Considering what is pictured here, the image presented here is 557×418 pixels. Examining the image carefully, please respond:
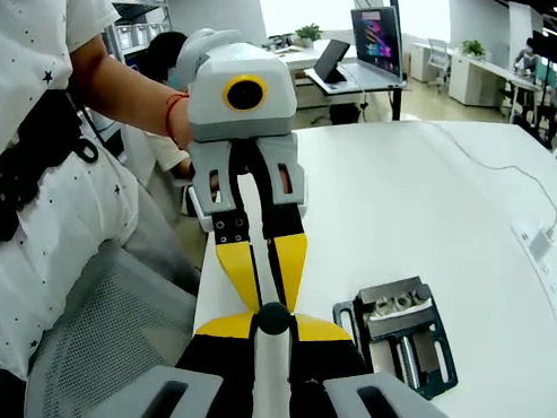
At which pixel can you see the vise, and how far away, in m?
(406, 333), 0.210 m

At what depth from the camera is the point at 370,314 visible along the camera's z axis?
235mm

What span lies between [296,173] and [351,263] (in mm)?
213

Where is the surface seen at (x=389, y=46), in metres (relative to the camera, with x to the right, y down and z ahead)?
(0.352, -0.496, 0.562)

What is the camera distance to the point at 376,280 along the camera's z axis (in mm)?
303

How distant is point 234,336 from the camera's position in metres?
0.082

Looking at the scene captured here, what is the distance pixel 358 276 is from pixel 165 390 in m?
0.306

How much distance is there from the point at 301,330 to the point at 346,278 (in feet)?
0.784

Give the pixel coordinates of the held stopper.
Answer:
[275,318]

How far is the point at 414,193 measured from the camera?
0.411 meters

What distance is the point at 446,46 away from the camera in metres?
2.432

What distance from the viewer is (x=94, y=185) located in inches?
7.67

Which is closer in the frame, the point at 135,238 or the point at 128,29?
the point at 135,238

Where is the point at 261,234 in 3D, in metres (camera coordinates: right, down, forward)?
(-0.028, 0.042, 0.396)

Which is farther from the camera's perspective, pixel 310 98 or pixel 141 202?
pixel 310 98

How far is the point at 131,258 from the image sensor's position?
0.836 ft

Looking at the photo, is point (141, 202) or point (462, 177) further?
point (462, 177)

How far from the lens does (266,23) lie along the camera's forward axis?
3.222 metres

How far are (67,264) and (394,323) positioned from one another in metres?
0.336
